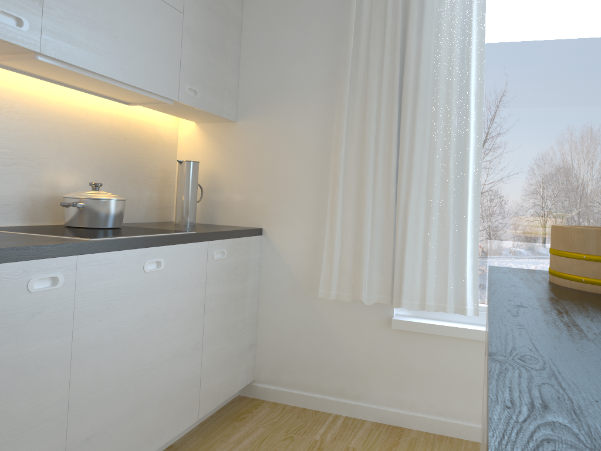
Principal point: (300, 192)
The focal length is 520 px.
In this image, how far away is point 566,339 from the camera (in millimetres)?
685

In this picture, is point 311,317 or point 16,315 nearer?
point 16,315

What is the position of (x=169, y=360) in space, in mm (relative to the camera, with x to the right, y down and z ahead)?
(-532, 685, 2116)

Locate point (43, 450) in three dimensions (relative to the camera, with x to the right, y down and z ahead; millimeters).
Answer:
(-752, 754, 1519)

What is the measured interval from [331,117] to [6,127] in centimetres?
154

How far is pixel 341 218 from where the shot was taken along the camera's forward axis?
2.71m

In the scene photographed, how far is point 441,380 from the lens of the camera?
8.44ft

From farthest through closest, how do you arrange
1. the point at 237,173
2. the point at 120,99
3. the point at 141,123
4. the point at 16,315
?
the point at 237,173 > the point at 141,123 > the point at 120,99 > the point at 16,315

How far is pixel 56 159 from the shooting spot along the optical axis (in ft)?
7.44

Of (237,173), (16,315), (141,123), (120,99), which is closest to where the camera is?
(16,315)

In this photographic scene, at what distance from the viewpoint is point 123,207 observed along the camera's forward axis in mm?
2269

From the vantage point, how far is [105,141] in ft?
8.37

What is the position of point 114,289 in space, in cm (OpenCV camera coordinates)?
(-64, 33, 178)

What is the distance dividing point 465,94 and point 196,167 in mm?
1461

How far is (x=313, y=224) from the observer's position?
9.28ft

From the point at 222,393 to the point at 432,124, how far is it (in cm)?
168

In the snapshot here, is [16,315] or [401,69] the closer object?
[16,315]

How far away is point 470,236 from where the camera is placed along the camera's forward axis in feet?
8.18

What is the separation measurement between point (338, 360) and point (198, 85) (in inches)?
63.0

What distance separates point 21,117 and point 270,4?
1497 mm

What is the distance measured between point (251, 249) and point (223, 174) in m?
0.50

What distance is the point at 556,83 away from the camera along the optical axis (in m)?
2.53
